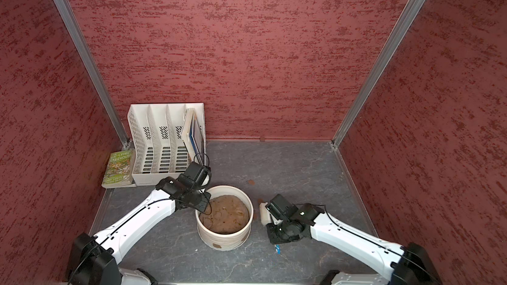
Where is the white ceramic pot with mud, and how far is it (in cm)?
(224, 224), 80.8 cm
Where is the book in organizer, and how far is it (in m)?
(192, 135), 0.910 m
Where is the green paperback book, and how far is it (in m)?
(119, 173), 1.044 m
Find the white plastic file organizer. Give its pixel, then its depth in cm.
(158, 151), 117.6 cm
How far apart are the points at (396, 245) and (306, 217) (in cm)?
18.8
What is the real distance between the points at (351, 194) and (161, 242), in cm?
88.1
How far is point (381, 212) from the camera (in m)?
0.93
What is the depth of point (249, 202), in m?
0.80
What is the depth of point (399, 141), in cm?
84.1
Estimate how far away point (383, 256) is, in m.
0.45
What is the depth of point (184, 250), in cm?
85.7
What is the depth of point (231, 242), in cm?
77.2
